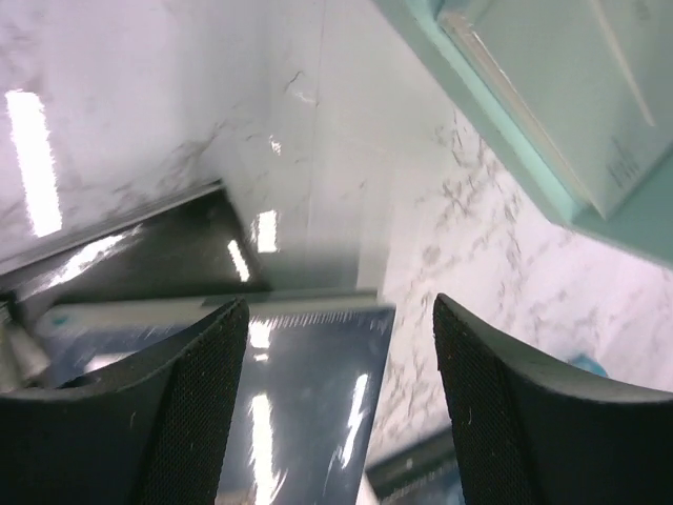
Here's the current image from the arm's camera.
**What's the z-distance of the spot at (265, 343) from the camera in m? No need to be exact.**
0.18

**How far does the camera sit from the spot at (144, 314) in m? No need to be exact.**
0.17

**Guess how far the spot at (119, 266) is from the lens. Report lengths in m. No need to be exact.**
0.17

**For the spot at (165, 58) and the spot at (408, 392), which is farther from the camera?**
spot at (408, 392)

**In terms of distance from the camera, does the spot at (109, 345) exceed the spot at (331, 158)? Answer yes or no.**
No.

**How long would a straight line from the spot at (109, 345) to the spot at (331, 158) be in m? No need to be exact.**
0.13

